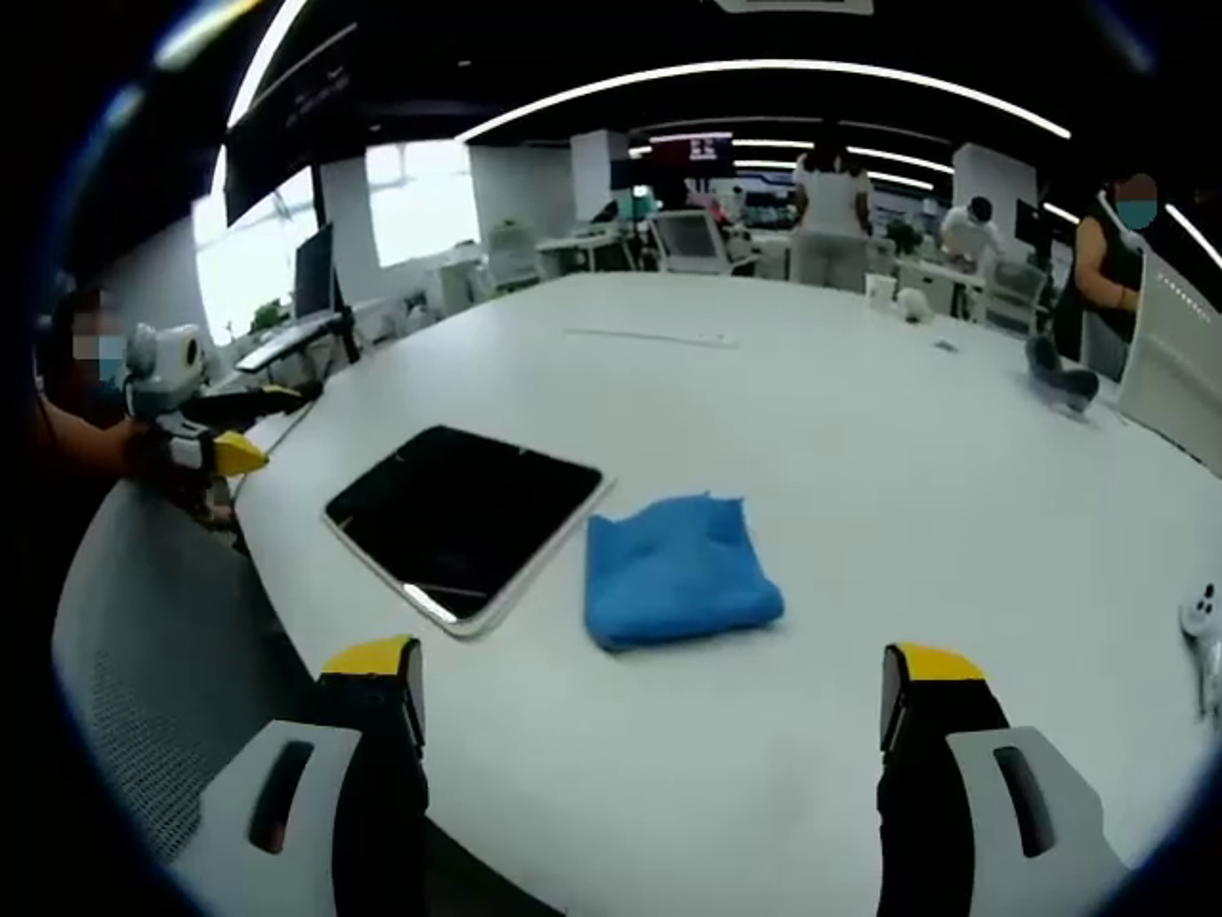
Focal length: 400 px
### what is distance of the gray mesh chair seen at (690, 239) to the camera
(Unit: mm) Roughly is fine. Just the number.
2013

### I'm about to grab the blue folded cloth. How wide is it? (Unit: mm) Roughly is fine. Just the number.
93

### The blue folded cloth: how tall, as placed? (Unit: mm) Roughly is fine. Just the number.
23

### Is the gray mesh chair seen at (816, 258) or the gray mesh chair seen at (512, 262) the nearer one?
gray mesh chair seen at (816, 258)

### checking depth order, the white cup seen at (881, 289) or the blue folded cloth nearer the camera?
blue folded cloth

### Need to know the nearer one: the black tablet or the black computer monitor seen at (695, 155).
black tablet

